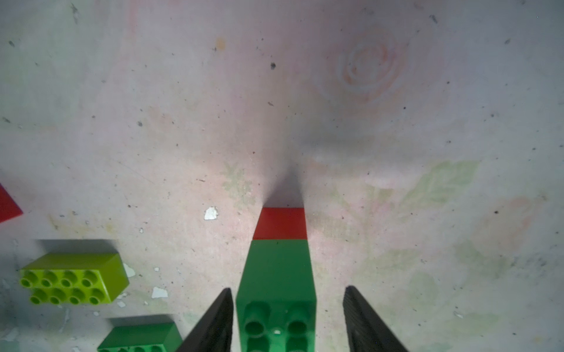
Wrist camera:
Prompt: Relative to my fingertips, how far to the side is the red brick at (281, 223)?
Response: Left by 0.3 centimetres.

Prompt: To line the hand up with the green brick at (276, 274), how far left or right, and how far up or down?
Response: Left by 0.4 centimetres, then up by 1.5 centimetres.

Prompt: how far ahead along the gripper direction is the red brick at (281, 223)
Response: 4.0 centimetres.

